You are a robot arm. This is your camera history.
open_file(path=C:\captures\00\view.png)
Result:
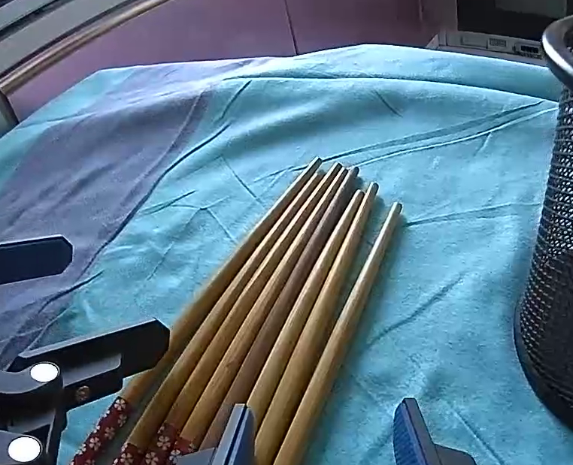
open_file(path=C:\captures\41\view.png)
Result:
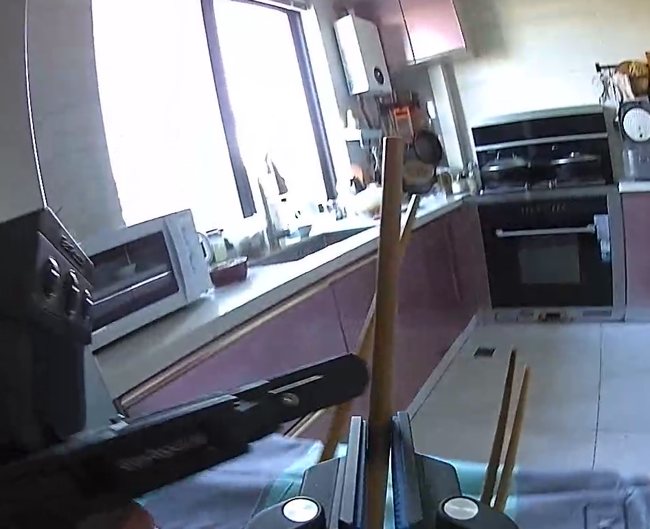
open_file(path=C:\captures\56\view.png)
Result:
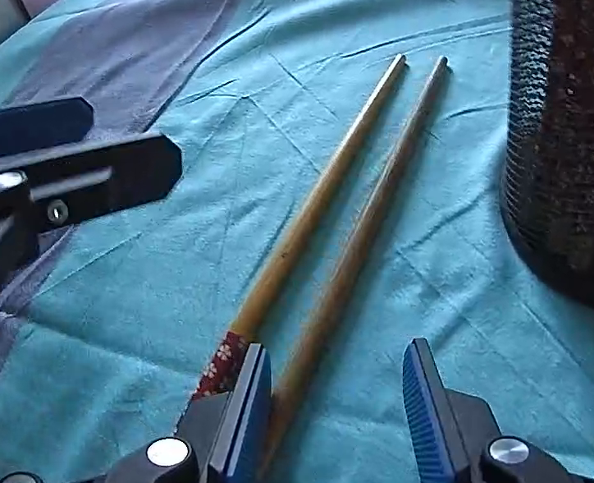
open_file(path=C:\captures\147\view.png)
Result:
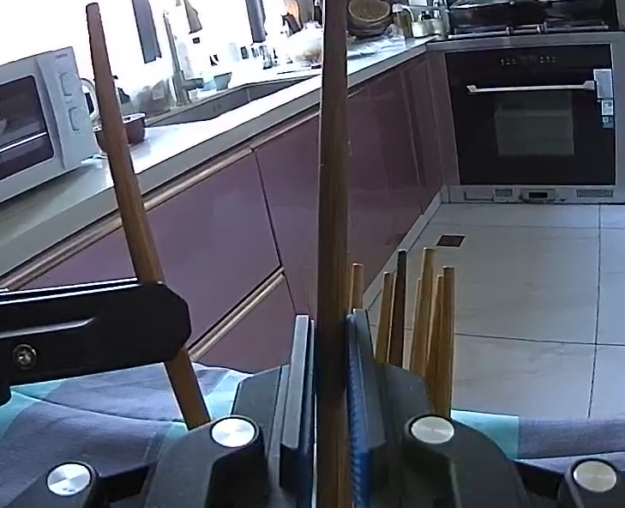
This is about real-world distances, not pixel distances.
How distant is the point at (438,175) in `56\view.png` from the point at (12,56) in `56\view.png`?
roughly 37.2 centimeters
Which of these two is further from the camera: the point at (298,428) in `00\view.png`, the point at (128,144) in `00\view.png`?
The point at (128,144) in `00\view.png` is more distant.
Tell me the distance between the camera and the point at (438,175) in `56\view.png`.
Estimated at 16.9 centimeters.
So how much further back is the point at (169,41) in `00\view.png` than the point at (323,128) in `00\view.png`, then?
Just about 53.3 centimeters.
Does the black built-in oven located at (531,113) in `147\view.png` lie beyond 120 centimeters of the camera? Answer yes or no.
Yes
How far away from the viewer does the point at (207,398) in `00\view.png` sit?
Close to 14.2 centimeters.
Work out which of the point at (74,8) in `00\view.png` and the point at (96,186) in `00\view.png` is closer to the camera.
The point at (96,186) in `00\view.png` is closer to the camera.
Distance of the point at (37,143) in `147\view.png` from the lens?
89.6 centimeters, roughly.
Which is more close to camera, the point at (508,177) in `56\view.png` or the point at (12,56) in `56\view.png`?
Looks like the point at (508,177) in `56\view.png`.
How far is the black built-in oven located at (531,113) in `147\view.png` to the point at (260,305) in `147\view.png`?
Close to 164.5 centimeters.
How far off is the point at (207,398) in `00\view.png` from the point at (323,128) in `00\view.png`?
My estimate is 16.9 centimeters.
